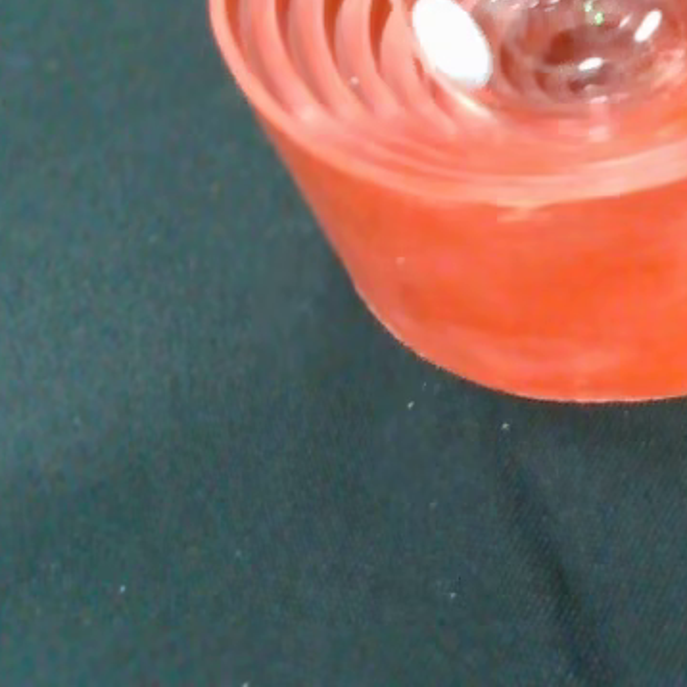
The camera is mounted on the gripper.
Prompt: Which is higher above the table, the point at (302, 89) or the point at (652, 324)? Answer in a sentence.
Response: The one that's higher is the point at (302, 89).

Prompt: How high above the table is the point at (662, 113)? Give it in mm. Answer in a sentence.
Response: Measured up from the table, the point at (662, 113) is at 32 millimeters.

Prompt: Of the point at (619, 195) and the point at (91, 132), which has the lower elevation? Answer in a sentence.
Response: The one that's lower is the point at (91, 132).

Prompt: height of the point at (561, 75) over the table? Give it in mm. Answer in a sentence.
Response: The point at (561, 75) is 37 millimeters above the table.

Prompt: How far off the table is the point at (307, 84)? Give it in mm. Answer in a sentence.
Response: The point at (307, 84) is 42 millimeters above the table.

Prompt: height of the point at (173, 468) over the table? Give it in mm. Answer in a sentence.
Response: The point at (173, 468) is 0 millimeters above the table.

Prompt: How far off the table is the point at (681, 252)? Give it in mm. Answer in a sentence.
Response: The point at (681, 252) is 35 millimeters above the table.

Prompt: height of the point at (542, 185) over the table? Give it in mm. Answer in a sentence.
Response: The point at (542, 185) is 48 millimeters above the table.

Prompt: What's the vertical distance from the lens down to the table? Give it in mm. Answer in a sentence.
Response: The camera is 145 millimeters above the table.

